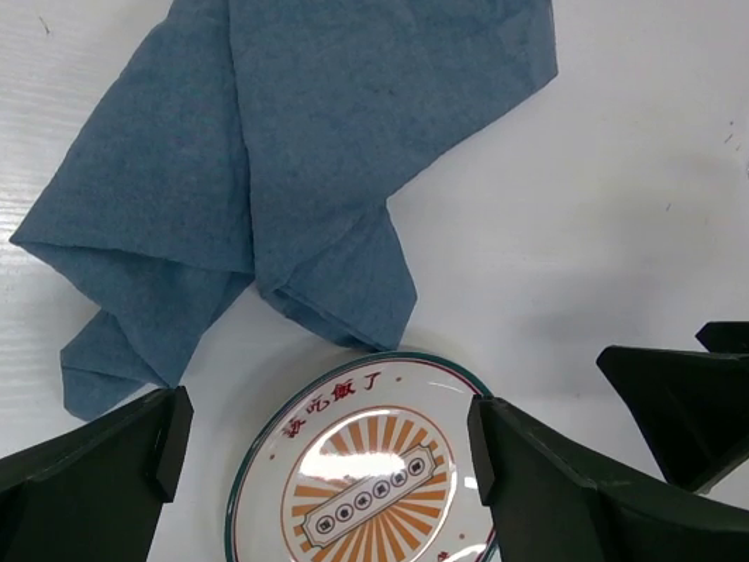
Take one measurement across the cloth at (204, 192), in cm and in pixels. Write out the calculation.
Physical span ~ 23.8 cm
Endpoints: (12, 237), (477, 130)
Span in the image = sqrt((477 - 12)**2 + (237 - 130)**2) = 477 px
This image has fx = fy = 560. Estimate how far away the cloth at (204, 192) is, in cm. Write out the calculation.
Distance from the camera = focal length * physical span / span in the image = 560 * 23.8 / 477 = 27.9 cm
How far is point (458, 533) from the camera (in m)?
0.39
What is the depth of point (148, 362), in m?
0.26
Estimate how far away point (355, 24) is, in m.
0.27
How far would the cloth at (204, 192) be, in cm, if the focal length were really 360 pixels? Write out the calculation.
Distance from the camera = focal length * physical span / span in the image = 360 * 23.8 / 477 = 18.0 cm
